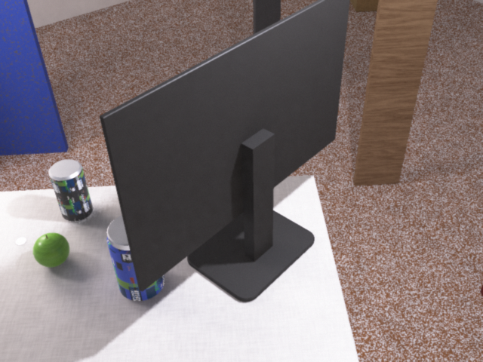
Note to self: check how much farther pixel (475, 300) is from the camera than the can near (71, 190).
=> Around 80.6 centimeters, I think.
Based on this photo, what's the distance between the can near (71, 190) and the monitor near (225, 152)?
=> Around 39.8 centimeters.
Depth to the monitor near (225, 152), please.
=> Its depth is about 87.2 centimeters.
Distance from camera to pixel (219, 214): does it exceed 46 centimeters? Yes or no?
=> yes
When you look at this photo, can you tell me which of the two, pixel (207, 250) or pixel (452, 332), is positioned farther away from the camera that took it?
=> Pixel (452, 332) is deeper.
